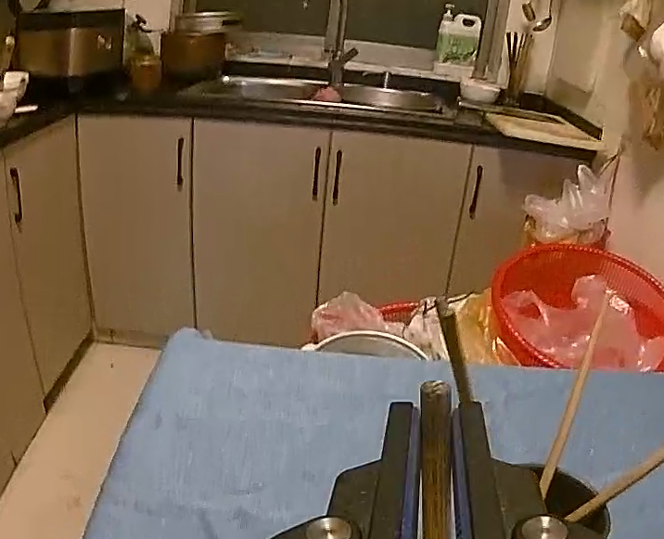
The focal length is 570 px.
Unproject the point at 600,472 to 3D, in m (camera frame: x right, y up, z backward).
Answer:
(0.236, -0.186, -0.450)

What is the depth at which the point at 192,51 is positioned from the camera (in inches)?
65.81

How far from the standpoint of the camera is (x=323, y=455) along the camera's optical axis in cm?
46.1

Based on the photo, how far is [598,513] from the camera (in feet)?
0.957

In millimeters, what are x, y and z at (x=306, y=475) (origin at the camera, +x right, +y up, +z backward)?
(-24, -164, -438)

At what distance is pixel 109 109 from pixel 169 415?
1178 mm

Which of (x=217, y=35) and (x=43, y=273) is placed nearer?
(x=43, y=273)

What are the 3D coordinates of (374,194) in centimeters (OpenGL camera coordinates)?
(10.9, 19.7, -149.0)

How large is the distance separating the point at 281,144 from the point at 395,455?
139.6cm

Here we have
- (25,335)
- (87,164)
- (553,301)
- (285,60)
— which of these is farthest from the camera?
(285,60)

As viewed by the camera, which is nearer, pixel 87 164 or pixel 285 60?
pixel 87 164

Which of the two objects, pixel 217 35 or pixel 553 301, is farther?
pixel 217 35

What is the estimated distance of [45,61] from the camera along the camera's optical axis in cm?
132.6

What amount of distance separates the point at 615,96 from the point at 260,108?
91.0 centimetres

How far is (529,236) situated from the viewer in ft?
4.349

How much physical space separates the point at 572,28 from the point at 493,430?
4.908ft

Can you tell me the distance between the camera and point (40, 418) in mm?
1380

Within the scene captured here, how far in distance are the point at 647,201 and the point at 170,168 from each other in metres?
1.195

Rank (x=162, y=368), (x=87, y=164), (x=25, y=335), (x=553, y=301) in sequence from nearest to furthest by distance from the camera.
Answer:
(x=162, y=368)
(x=553, y=301)
(x=25, y=335)
(x=87, y=164)

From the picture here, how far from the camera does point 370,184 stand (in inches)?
58.23

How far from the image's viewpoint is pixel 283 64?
1.862 m

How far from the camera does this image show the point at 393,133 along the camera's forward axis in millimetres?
1412

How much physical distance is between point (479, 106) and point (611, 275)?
84.8cm
